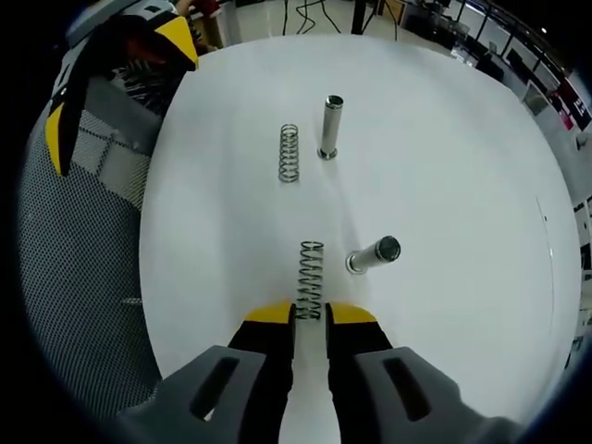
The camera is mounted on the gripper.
- true distance the surface at <359, 75> to the surface at <392, 314>: 11 in
- the surface at <396, 96> or the surface at <164, 345> in front: the surface at <164, 345>
- the surface at <302, 73> vs the surface at <459, 248> farther: the surface at <302, 73>
- 3D dist the surface at <459, 248> to the surface at <396, 96>: 8 in
- front-most of the surface at <392, 314>, the surface at <359, 75>: the surface at <392, 314>
- depth at the surface at <309, 358>: 4 in
